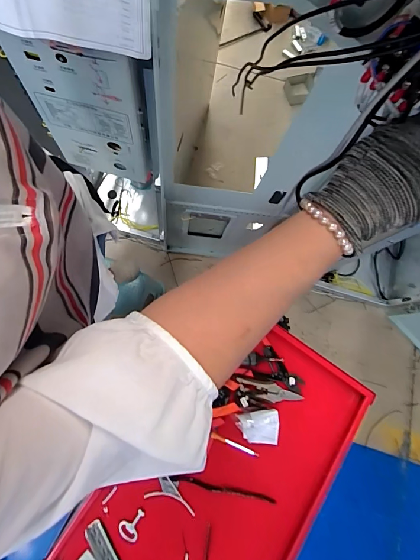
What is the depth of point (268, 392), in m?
0.804
